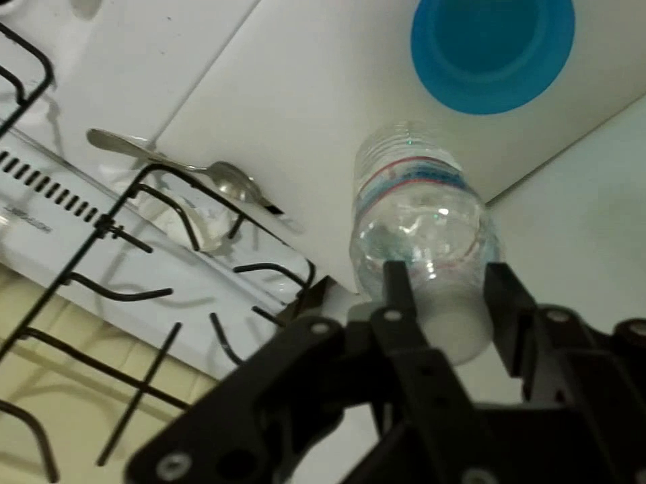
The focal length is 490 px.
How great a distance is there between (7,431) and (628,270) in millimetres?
625

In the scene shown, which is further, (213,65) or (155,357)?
(155,357)

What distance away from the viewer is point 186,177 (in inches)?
22.51

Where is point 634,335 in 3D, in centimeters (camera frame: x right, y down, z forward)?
(7.4, 2.2, 11.3)

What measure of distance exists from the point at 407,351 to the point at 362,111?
15.59 inches

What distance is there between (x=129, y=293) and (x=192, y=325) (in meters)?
0.079

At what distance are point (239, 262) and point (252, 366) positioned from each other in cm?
54.0

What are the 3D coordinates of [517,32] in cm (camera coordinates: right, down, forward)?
(15.6, -16.7, 38.6)

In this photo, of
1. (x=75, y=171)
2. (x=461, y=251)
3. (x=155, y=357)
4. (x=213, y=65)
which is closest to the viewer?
(x=461, y=251)

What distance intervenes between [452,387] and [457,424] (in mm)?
11

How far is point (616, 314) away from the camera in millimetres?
481

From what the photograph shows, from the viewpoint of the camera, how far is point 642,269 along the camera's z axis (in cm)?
45.4

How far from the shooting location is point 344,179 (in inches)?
20.52

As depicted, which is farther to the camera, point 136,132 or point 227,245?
point 227,245

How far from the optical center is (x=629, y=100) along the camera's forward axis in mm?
425

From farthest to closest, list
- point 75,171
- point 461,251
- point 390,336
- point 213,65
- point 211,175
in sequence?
point 75,171 > point 211,175 > point 213,65 > point 461,251 > point 390,336

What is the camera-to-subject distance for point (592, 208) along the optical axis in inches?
18.12

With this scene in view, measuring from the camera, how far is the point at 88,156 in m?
0.552

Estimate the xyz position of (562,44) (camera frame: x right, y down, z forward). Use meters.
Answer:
(0.188, -0.156, 0.379)

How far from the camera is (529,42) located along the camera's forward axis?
1.271 feet

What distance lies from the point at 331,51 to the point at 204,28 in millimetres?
114

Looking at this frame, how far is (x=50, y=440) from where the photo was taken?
518 millimetres

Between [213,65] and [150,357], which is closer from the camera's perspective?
[213,65]
